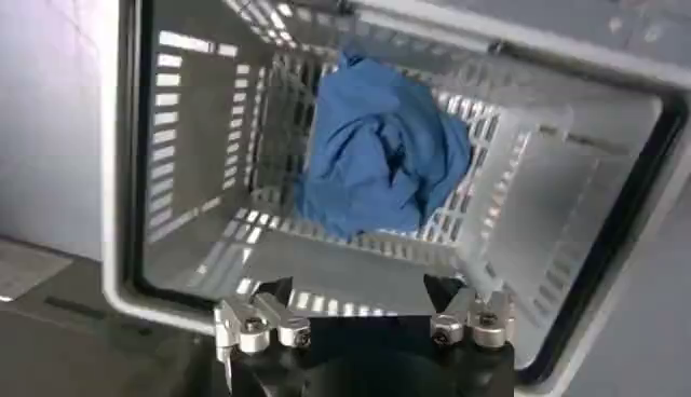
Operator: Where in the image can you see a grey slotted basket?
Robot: (131, 216)
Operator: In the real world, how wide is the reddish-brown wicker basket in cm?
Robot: No reddish-brown wicker basket in view, so I can't say.
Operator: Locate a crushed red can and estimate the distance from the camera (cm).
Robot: I'd need a view that shows the crushed red can, and this one doesn't.
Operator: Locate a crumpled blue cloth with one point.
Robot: (378, 152)
